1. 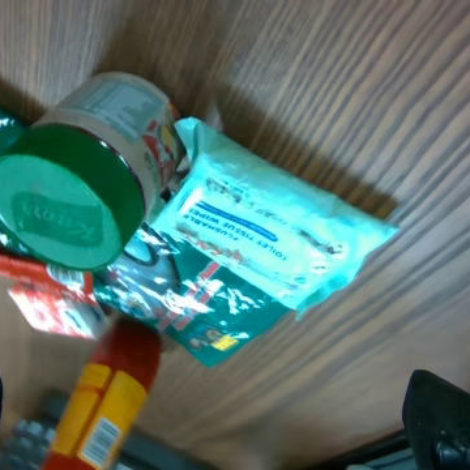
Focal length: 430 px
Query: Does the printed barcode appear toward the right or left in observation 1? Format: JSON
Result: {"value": "left"}
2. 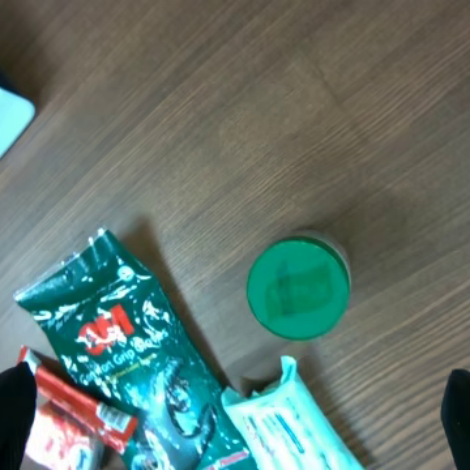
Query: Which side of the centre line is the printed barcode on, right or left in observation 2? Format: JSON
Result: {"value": "left"}
